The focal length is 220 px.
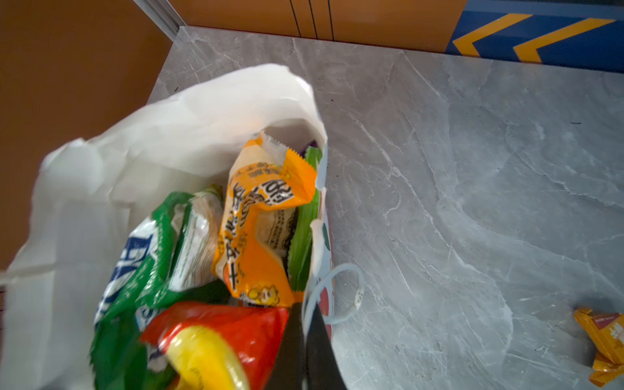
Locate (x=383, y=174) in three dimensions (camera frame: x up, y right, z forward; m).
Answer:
(0.022, 0.123, 0.343)

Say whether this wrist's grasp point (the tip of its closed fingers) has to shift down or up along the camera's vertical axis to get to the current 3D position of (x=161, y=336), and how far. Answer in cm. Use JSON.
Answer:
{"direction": "down", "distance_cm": 1.7}

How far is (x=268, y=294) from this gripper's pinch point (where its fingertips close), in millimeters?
24

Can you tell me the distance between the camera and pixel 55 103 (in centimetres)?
40.5

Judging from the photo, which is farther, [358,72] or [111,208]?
[358,72]

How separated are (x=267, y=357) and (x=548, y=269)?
0.365 metres

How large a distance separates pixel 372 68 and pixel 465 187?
23.6 cm

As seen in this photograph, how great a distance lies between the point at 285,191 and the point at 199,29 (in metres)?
0.582

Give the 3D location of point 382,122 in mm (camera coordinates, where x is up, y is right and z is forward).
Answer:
(102, 128, 361)

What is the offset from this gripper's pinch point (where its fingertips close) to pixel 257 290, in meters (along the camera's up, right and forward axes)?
(0.002, -0.023, 0.017)

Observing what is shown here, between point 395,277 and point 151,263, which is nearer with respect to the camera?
point 151,263

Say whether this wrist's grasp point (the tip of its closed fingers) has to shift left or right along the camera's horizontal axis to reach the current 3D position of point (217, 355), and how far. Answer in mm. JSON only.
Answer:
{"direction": "left", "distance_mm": 36}

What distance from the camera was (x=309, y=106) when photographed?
0.120 meters

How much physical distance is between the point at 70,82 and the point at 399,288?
67.0 centimetres

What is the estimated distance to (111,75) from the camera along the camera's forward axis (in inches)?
18.51

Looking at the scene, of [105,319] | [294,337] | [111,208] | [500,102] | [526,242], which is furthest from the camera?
[500,102]

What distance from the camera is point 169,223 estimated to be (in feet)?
0.395

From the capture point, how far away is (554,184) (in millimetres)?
288

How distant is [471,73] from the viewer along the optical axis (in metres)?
0.343

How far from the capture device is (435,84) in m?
0.353

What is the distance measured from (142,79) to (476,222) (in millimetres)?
721

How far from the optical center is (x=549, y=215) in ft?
0.927

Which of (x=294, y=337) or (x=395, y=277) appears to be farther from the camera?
(x=395, y=277)

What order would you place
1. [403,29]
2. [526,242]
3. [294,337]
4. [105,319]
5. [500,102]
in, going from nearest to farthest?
[294,337] < [105,319] < [526,242] < [500,102] < [403,29]

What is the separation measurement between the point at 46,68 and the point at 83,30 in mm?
95

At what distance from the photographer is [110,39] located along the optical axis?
17.80 inches

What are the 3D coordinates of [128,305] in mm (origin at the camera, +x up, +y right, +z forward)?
(-58, -93, 116)
